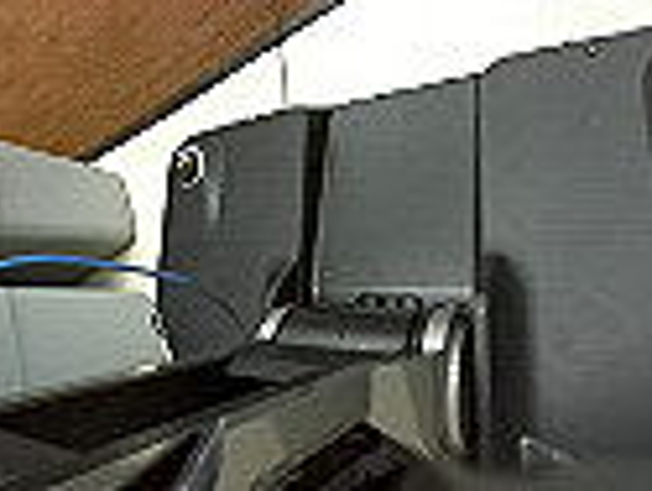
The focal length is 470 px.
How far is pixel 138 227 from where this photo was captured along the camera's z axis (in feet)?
3.488

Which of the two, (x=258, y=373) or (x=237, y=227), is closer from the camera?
(x=258, y=373)

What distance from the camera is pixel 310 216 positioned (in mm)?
544

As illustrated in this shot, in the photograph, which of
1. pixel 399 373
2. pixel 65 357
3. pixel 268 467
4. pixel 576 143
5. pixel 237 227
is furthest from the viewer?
pixel 65 357

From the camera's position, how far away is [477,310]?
39.7cm

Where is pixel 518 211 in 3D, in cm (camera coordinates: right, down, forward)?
(16.8, -3.0, 42.1)

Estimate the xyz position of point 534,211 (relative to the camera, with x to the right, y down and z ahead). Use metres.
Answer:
(0.179, -0.029, 0.416)

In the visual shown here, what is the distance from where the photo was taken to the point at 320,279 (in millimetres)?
540

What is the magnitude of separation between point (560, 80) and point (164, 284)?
1.644ft

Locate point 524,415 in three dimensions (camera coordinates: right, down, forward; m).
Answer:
(0.158, 0.136, 0.386)

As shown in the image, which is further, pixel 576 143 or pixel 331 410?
pixel 576 143

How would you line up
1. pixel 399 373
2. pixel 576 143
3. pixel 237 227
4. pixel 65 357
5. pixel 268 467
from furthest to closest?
pixel 65 357 > pixel 237 227 > pixel 576 143 > pixel 399 373 > pixel 268 467

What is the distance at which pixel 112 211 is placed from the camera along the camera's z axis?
99.0cm

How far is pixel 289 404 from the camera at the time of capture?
8.26 inches

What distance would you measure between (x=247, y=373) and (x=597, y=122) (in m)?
0.351

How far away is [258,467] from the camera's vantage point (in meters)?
0.190

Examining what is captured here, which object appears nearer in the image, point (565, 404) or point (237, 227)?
point (565, 404)

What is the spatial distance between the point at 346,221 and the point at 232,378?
0.840 ft

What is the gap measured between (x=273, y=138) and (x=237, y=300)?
0.658 feet

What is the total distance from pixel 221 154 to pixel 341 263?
0.721 ft

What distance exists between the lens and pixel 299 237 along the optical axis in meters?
0.533

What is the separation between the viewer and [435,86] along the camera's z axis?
0.506 metres

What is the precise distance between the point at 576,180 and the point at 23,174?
879 mm
